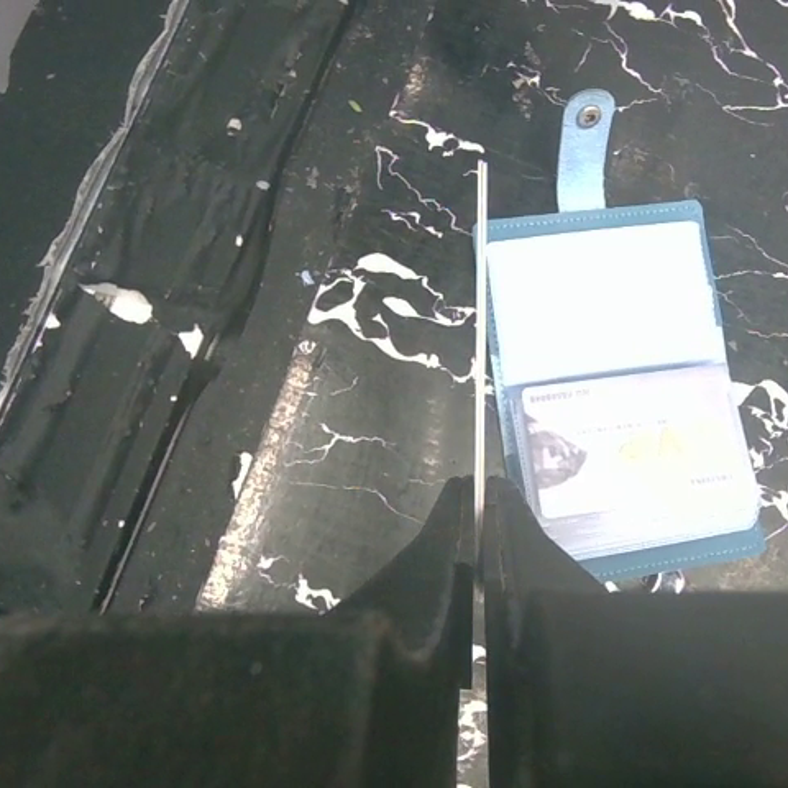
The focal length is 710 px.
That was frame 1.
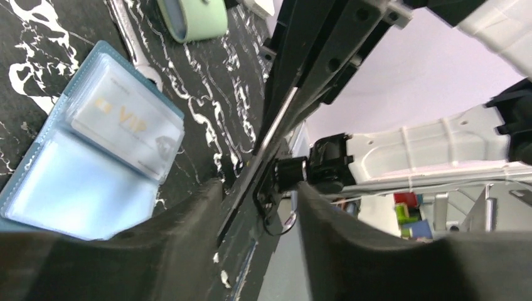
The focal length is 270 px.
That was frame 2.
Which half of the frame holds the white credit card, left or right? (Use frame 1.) Right
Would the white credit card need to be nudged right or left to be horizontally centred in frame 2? Right
